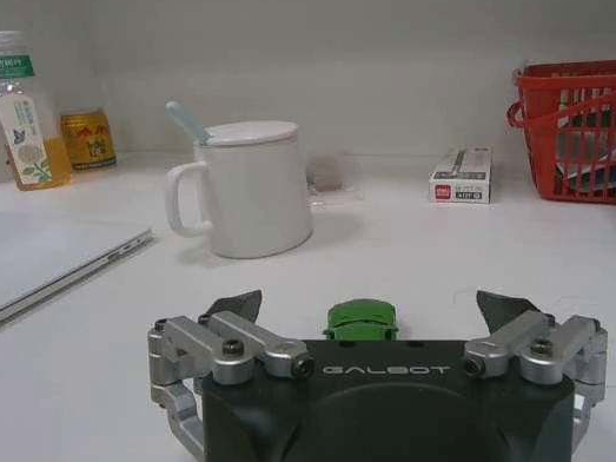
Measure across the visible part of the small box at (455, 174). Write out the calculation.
Physical size ≈ 5.7 cm
Edges: (432, 174), (490, 175)
Apparent size = √((490 − 432)² + (175 − 174)²) = 58 px
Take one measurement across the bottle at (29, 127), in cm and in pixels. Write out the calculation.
Physical size ≈ 20.2 cm
Edges: (1, 32), (47, 187)
Apparent size = √((47 − 1)² + (187 − 32)²) = 162 px
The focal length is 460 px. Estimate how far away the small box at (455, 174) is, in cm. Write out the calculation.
Distance from the camera = focal length × physical size / apparent size = 460 × 5.7 / 58 = 45.2 cm
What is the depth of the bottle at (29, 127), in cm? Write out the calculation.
Distance from the camera = focal length × physical size / apparent size = 460 × 20.2 / 162 = 57.4 cm
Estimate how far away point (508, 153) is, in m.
0.587
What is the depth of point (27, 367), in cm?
25.0
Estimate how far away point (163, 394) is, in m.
0.157
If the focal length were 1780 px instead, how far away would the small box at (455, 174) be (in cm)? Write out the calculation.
Distance from the camera = focal length × physical size / apparent size = 1780 × 5.7 / 58 = 174.9 cm
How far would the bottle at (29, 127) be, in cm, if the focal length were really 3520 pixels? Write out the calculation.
Distance from the camera = focal length × physical size / apparent size = 3520 × 20.2 / 162 = 438.9 cm
